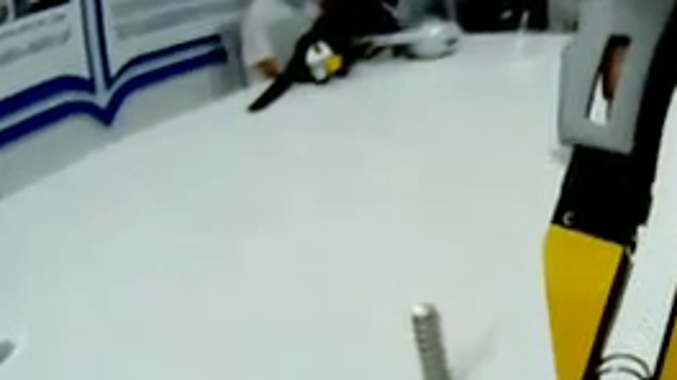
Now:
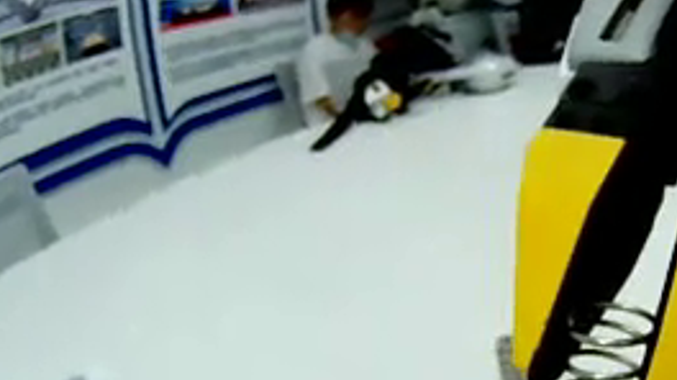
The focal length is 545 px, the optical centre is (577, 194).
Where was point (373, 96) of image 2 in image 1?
[314, 57]
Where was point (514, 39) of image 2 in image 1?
[460, 6]
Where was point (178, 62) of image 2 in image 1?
[124, 19]
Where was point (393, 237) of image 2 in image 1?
[323, 201]
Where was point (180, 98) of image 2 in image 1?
[125, 56]
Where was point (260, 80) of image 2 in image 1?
[204, 40]
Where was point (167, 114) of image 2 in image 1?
[111, 72]
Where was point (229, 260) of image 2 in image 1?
[160, 222]
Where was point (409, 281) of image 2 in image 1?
[335, 246]
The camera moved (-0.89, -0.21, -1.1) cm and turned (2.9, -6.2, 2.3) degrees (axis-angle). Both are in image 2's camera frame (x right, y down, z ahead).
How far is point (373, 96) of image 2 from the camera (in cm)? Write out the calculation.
Same point in image 1: (314, 57)
Lens distortion: too large to triangulate
Depth by eye: about 115.5 cm
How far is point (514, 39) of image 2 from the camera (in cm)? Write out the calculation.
Same point in image 1: (460, 6)
Lens distortion: too large to triangulate
Depth by eye: about 242.2 cm
